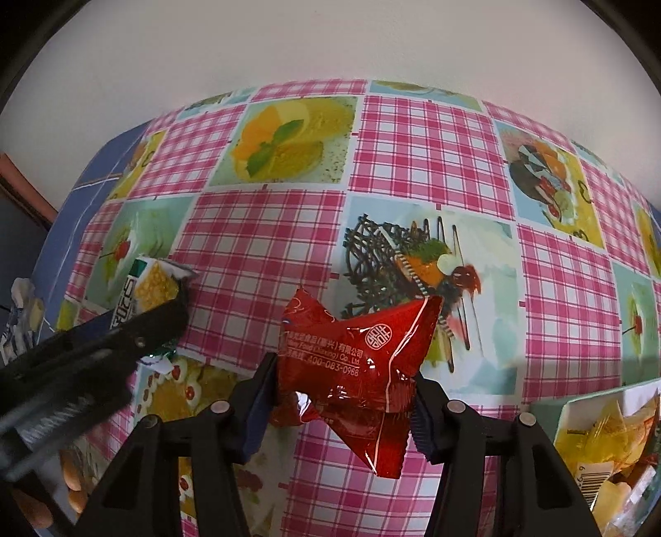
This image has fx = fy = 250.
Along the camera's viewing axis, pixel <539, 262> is 14 cm out.
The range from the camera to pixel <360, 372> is 8 cm.
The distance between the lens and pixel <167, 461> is 5 cm.
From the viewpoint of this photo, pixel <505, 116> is 18 cm away.
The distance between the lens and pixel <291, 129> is 19 cm.
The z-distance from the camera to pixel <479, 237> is 15 cm.
